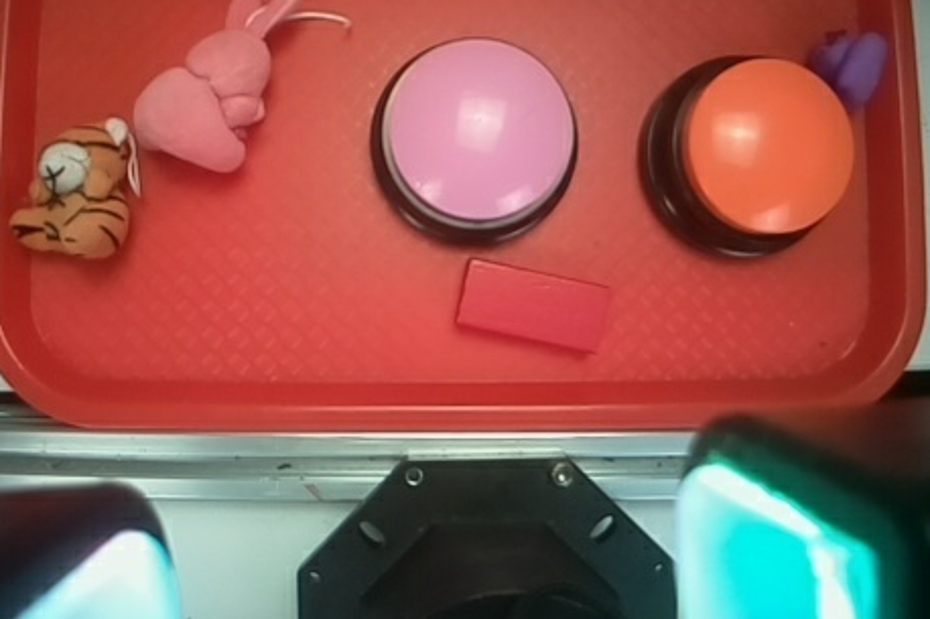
4 cm wide hole, the pink button pass or not
No
Looking at this photo, what's the depth of the pink button? Answer in a sentence.
The pink button sits 26.2 cm from the camera.
